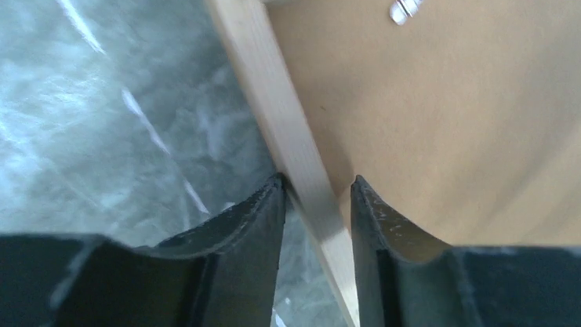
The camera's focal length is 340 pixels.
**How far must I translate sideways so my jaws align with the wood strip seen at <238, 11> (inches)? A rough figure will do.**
1 in left

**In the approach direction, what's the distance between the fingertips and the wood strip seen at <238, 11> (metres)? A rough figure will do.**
~0.02 m

